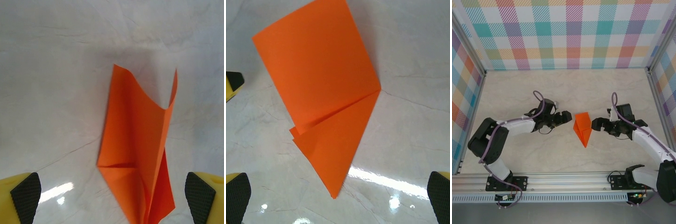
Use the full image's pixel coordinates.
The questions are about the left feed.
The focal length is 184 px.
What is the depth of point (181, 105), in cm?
27.2
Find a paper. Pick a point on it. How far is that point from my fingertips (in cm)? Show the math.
Where the fingertips would meet: at (112, 182), depth ≈ 9.3 cm
Paper: at (136, 150), depth ≈ 18.6 cm
Forward = object depth − fingertip depth = 18.6 − 9.3 = 9.3 cm
Right of the fingertips ≈ 2.6 cm
Down from the fingertips ≈ 0.3 cm
Straight-line distance = √(forward² + right² + down²) = √(9.3² + 2.6² + 0.3²) = 9.7 cm
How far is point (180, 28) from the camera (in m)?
0.258
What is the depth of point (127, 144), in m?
0.189
